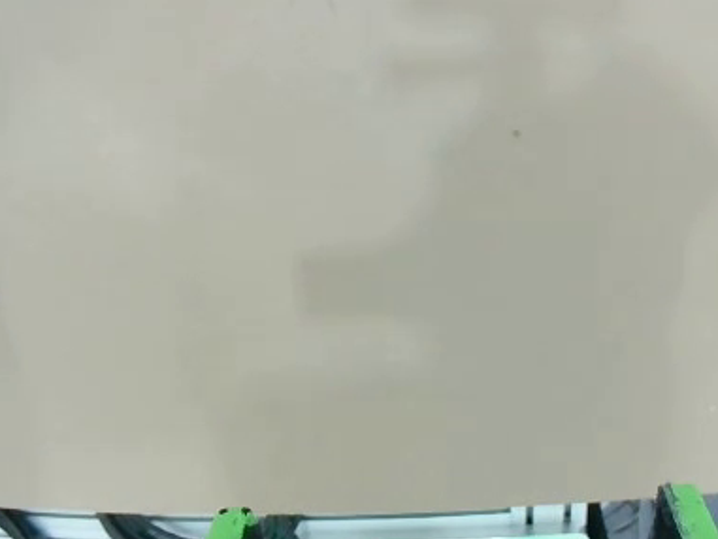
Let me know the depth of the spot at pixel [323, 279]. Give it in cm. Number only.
29.0
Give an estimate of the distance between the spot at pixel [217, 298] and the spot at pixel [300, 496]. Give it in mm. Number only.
110
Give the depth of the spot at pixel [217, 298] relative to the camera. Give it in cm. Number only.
29.8
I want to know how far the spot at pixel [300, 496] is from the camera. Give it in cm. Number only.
32.9
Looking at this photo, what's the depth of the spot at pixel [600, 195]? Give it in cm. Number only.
26.4
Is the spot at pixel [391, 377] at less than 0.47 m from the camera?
Yes
